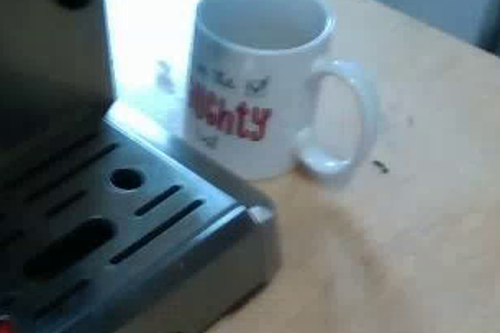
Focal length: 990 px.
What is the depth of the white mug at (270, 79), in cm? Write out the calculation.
True size ≈ 10.3 cm
Edge pixels: (189, 79), (372, 79)
Size in the image = 372 - 189 = 183 px
Distance from the camera = focal length × true size / size in the image = 990 × 10.3 / 183 = 55.7 cm
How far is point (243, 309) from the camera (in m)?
0.526
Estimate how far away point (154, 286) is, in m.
0.462
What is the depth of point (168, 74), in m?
0.684
